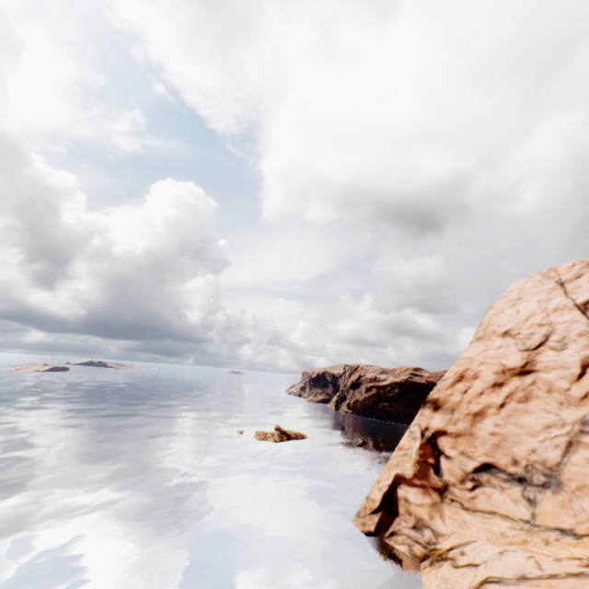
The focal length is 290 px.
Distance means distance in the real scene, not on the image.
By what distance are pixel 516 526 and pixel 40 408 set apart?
84.3 meters

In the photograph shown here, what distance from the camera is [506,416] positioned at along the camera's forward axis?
94.9 feet

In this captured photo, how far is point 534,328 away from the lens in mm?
32031

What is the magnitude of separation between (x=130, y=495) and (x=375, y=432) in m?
53.8

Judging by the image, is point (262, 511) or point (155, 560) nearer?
point (155, 560)

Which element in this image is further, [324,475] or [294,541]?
[324,475]

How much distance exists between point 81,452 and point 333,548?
1406 inches

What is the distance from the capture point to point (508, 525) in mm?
23906

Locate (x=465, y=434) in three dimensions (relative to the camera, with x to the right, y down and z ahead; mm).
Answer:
(17970, 14773, 31000)

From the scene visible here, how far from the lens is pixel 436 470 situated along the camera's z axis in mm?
30578

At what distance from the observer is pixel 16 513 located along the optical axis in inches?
949

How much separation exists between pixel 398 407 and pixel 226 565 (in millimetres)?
69446

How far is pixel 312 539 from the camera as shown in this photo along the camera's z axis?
23.7m

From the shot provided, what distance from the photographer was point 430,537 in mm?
23109

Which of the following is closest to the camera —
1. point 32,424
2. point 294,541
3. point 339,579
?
point 339,579

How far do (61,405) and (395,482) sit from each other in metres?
77.0

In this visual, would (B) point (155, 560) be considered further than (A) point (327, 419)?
No

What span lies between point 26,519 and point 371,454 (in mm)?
44138

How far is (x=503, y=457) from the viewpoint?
2767 cm

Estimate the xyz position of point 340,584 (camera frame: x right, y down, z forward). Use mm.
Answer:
(3006, 18779, 19047)

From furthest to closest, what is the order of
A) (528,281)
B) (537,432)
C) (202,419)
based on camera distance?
(202,419)
(528,281)
(537,432)

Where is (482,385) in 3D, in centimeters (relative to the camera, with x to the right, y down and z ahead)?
(2075, 999, 3247)

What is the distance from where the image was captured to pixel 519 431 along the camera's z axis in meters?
27.5
